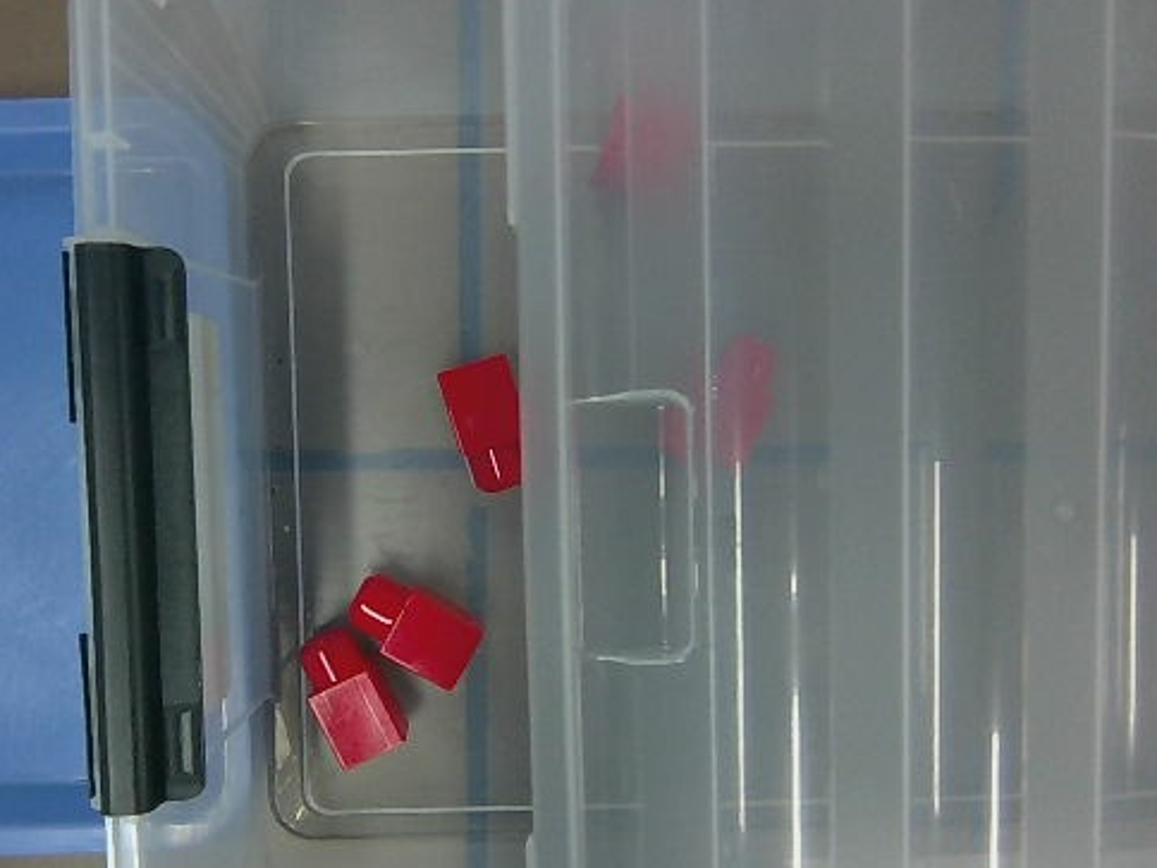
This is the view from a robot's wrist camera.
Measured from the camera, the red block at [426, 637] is 48.3 centimetres away.
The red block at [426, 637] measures 3.3 centimetres across.
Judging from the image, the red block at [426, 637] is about 5.8 centimetres long.
